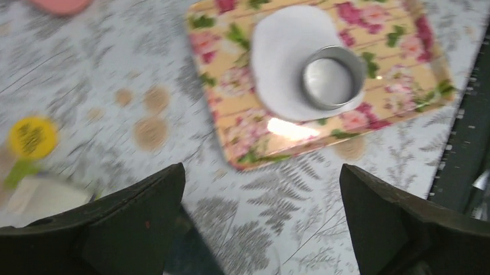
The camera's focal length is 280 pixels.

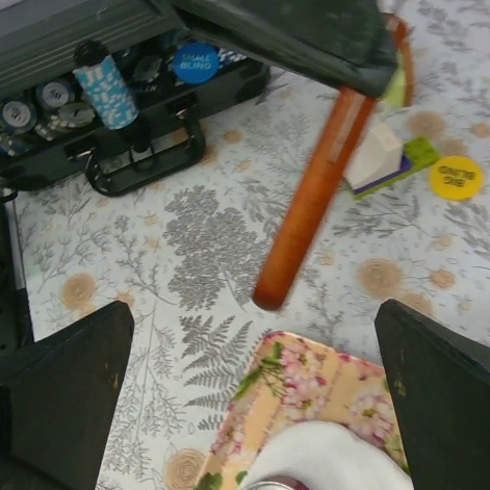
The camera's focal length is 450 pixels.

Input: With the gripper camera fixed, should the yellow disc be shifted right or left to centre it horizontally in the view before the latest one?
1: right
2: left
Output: 1
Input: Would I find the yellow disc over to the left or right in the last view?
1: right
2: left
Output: 1
